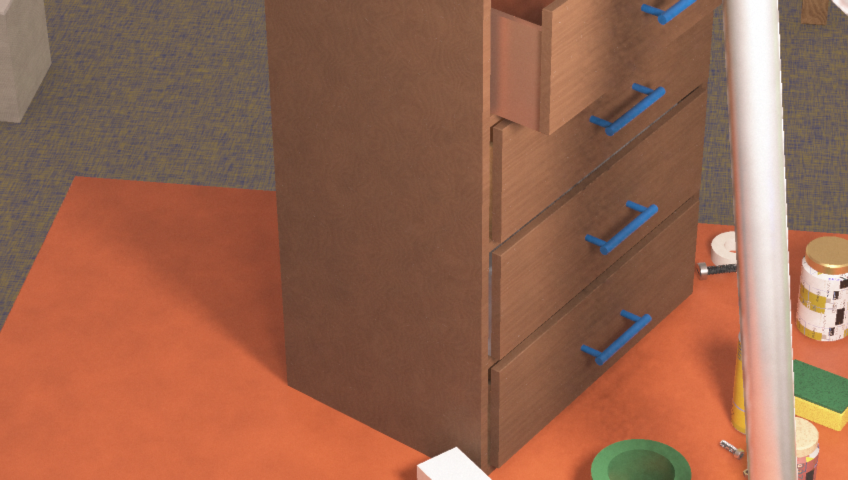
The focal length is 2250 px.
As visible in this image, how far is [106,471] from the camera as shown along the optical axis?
260.7 centimetres

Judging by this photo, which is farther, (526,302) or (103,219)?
(103,219)

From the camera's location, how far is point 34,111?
4.786m

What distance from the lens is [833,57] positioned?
4929 mm

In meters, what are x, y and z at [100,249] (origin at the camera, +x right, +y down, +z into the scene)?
(-0.426, 0.013, 2.961)

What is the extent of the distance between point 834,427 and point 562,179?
1.572 ft

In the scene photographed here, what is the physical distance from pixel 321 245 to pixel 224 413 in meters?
0.269

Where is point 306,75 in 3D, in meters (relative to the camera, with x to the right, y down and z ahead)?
(-0.127, -0.178, 2.432)

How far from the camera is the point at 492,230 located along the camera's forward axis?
94.22 inches

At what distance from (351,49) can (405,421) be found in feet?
1.590

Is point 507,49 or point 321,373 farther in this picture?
point 321,373

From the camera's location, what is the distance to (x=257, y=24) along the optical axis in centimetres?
507.1

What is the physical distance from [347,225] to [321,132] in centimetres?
11.6

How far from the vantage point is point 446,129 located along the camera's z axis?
233.4cm

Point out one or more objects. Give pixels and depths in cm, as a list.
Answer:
- bolt (713, 270): 288.6 cm

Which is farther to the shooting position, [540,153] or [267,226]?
[267,226]

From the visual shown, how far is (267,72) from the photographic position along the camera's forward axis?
4904 millimetres

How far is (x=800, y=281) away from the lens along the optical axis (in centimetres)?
277.0
